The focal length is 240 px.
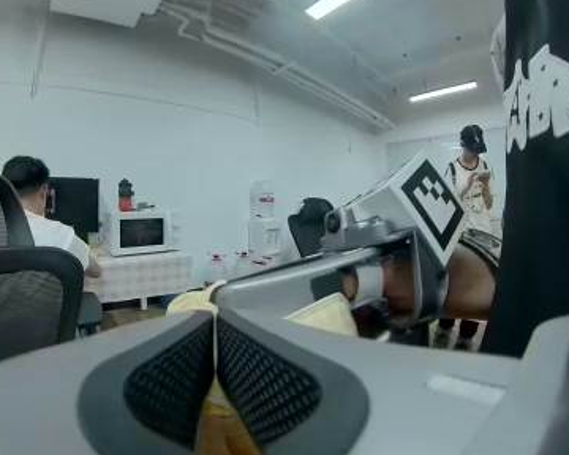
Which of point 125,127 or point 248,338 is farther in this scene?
point 125,127

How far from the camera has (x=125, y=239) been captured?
1.14 metres

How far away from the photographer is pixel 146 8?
4.445ft

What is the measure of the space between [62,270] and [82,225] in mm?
1405

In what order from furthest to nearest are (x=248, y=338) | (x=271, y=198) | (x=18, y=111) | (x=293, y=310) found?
(x=271, y=198) → (x=18, y=111) → (x=293, y=310) → (x=248, y=338)

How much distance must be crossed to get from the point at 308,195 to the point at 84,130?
3240 millimetres

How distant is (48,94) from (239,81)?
2258 millimetres

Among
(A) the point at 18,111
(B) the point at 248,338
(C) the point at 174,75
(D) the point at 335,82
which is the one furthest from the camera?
(D) the point at 335,82

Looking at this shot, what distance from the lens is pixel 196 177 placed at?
2437 mm

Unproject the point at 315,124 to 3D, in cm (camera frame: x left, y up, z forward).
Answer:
(-58.3, 173.2, 392.1)

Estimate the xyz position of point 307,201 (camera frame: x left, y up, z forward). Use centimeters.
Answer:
(-16.4, 18.2, 172.2)

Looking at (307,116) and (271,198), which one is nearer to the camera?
(271,198)

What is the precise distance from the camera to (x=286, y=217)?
11.656ft

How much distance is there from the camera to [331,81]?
11.560 ft

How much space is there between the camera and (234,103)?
2694 millimetres

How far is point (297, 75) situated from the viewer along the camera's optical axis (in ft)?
9.72

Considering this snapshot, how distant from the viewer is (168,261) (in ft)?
4.17

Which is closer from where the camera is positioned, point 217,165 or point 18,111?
point 18,111

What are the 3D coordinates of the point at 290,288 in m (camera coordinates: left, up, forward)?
(-0.004, -0.037, 0.150)

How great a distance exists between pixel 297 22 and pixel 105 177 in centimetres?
312.9

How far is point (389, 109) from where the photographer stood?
550.2 centimetres

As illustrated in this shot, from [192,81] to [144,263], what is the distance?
85.75 inches

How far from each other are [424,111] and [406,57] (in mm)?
1602
